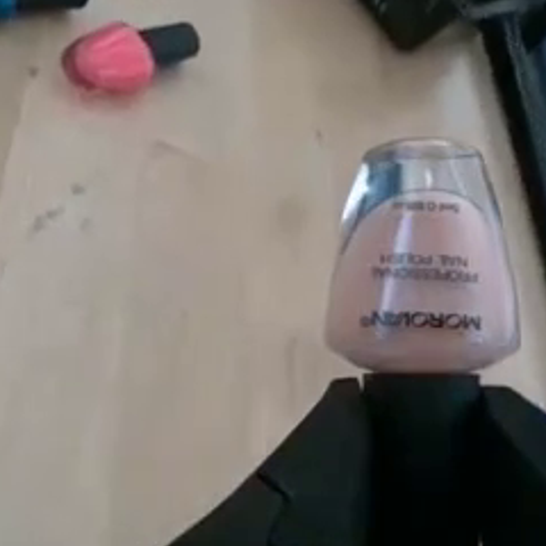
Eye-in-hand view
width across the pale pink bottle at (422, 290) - 23 millimeters.
